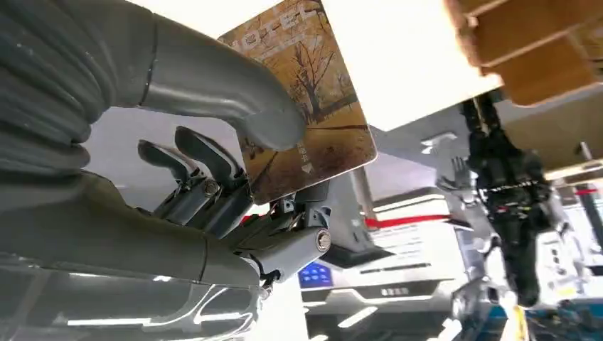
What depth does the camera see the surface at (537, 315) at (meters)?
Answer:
1.603m
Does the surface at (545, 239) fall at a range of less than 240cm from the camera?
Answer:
yes
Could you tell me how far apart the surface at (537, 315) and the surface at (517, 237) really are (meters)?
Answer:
0.417m
